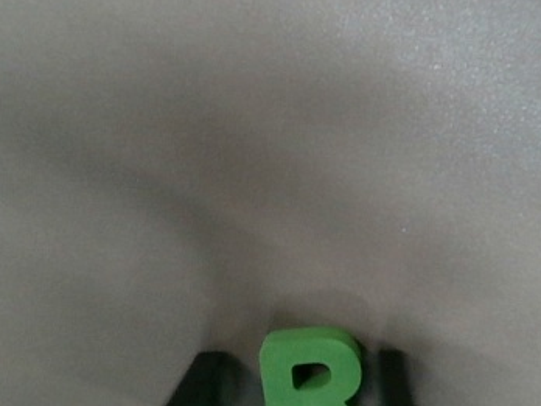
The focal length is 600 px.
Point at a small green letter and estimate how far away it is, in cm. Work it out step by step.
Location: (310, 364)
Opposite edges: (264, 396), (357, 387)
Size in the image = sqrt((357 - 264)**2 + (396 - 387)**2) = 93 px
Actual size ~ 2.3 cm
Distance from the camera = focal length * actual size / size in the image = 600 * 2.3 / 93 = 14.8 cm
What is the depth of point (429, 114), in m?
0.14
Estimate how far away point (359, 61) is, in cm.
14.3
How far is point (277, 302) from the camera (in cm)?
15.1
